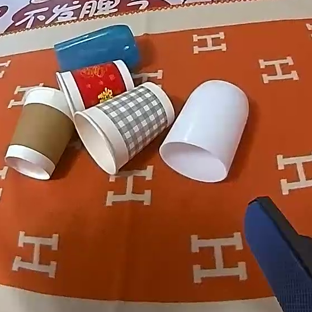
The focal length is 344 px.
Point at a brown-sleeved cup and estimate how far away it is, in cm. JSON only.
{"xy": [39, 136], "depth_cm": 35.4}
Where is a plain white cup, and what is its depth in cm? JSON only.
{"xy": [203, 131], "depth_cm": 29.9}
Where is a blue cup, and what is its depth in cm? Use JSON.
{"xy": [98, 47], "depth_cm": 43.3}
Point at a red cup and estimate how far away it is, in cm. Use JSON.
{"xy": [95, 83], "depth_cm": 38.3}
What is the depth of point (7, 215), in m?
0.355
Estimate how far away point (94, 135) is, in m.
0.361
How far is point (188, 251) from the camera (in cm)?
28.2
